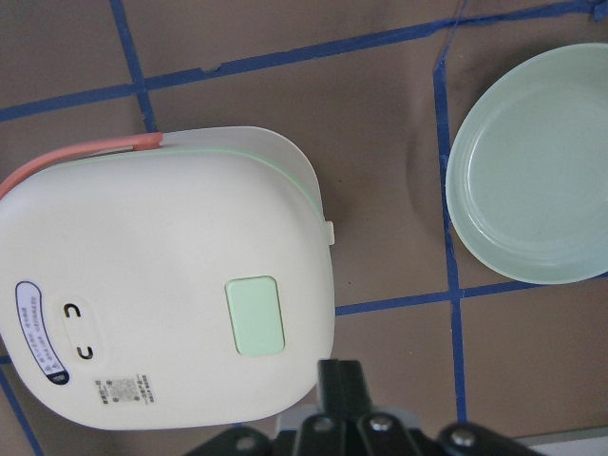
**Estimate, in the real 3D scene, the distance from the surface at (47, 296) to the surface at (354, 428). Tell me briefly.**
roughly 18.0 cm

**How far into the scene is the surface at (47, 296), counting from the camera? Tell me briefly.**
Depth: 22.1 cm.

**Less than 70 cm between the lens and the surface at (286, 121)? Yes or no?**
yes

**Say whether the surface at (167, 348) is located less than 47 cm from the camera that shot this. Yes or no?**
yes

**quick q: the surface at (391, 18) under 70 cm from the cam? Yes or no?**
yes

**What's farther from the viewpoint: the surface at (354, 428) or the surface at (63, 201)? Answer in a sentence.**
The surface at (63, 201) is further.

